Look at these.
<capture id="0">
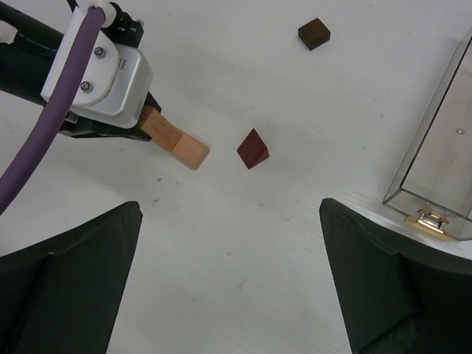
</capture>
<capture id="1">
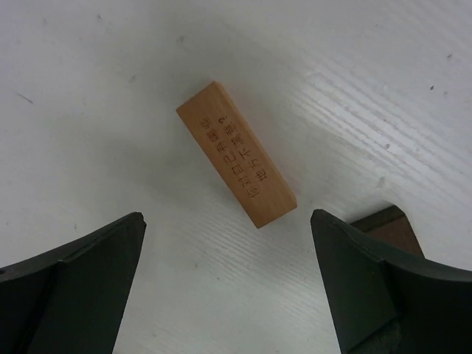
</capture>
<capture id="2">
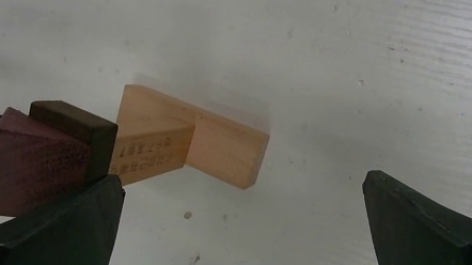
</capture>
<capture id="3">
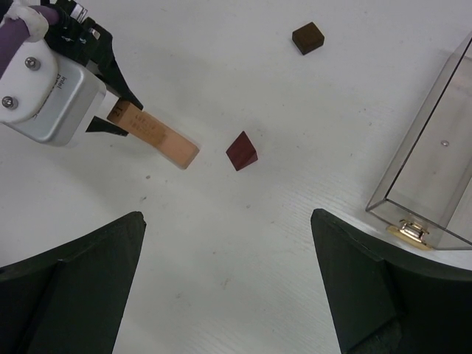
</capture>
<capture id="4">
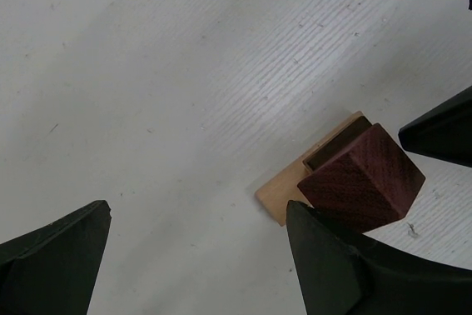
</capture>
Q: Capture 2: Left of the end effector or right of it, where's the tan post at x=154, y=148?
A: Left
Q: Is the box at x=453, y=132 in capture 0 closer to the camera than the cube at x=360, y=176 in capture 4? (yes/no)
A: No
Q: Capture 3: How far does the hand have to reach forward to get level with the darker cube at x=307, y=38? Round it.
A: 11 inches
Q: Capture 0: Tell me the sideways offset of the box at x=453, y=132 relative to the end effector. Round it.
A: Right: 9 inches
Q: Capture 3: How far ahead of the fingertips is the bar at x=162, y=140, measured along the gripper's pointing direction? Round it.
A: 7 inches
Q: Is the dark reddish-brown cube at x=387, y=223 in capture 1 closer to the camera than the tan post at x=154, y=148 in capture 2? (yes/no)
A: Yes
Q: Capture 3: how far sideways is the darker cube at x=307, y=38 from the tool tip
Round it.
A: Right: 4 inches
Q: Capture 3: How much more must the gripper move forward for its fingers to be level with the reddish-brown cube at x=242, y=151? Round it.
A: 6 inches
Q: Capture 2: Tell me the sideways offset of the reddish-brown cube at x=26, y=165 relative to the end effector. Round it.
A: Left: 3 inches
